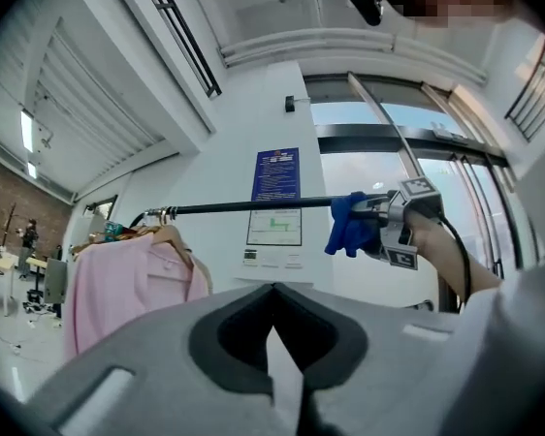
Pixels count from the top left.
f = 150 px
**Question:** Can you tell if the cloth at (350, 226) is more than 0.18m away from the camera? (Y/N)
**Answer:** Y

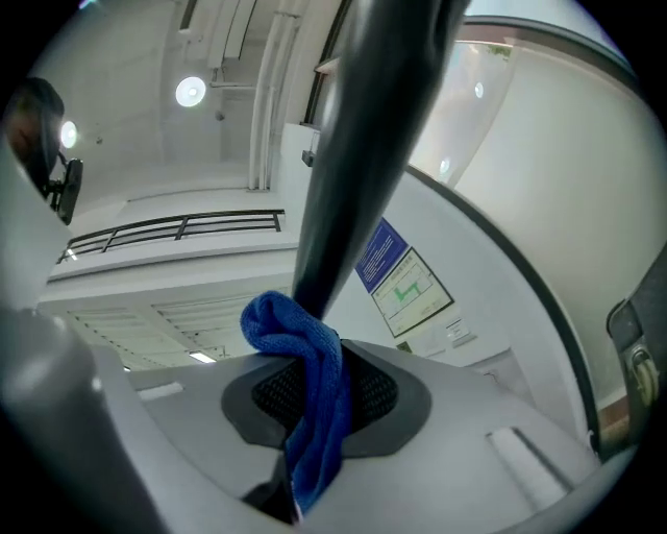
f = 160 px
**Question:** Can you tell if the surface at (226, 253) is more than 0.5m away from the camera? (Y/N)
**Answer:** Y

